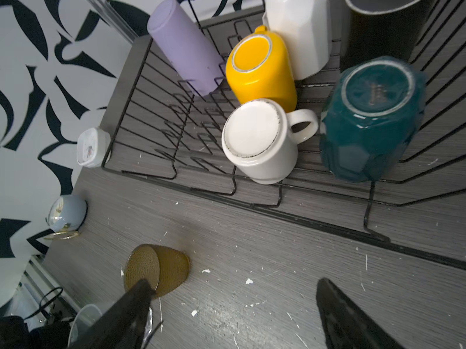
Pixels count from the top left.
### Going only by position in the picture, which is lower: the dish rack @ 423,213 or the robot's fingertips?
the robot's fingertips

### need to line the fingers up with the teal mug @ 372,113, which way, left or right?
right

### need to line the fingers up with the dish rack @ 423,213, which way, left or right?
right

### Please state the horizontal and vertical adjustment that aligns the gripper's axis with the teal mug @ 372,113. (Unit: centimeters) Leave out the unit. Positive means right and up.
[10.7, 6.1]

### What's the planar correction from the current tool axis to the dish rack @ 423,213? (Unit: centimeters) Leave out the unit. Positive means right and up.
[21.8, -4.8]

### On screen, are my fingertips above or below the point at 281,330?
above

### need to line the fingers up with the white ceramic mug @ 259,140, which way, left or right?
right

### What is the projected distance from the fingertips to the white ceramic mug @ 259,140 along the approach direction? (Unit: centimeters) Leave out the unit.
15.0

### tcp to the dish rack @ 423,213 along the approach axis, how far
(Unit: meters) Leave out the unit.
0.117

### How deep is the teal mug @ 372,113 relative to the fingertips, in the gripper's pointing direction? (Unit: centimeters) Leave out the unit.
8.9

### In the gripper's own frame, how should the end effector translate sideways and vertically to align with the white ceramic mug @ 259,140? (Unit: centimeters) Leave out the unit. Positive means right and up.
[3.1, 2.3]

